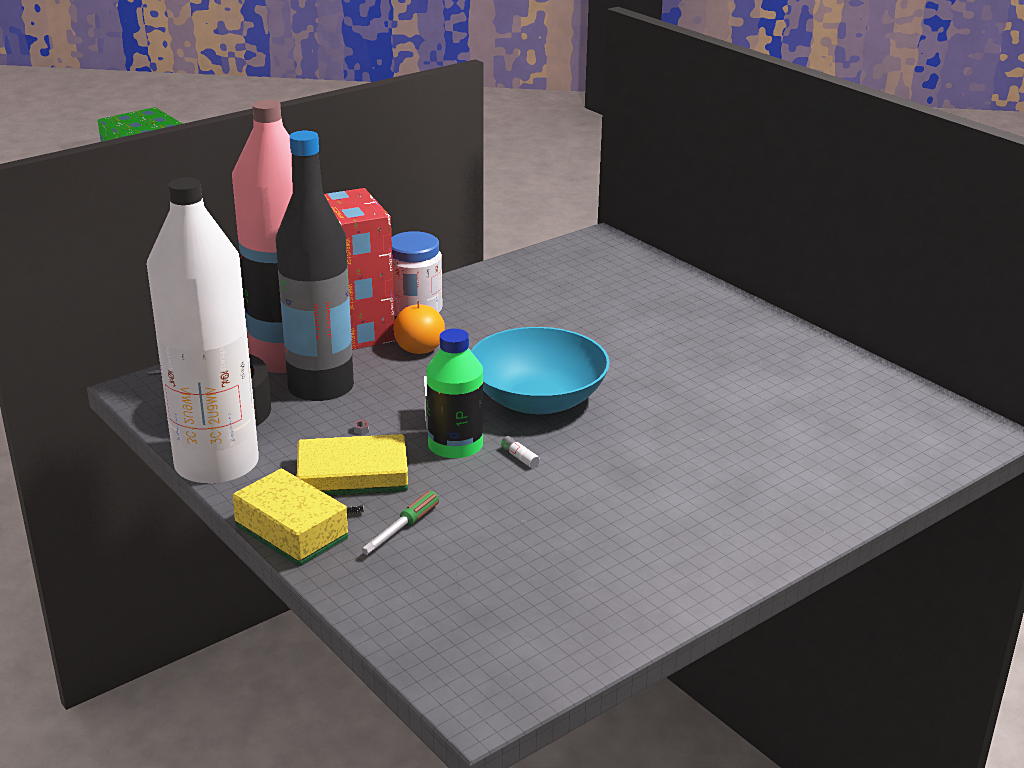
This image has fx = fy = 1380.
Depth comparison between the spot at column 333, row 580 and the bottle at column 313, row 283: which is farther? The bottle at column 313, row 283.
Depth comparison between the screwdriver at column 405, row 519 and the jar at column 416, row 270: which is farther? The jar.
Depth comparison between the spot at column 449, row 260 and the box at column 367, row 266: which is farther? The spot at column 449, row 260.
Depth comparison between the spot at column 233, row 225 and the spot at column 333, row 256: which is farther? The spot at column 233, row 225.
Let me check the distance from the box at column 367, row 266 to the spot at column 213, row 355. 0.32 metres.
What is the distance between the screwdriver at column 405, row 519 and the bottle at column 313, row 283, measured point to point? 0.30 metres.
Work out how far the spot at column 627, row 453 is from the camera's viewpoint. 1.47 metres.
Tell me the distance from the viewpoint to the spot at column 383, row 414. 1.54 metres.
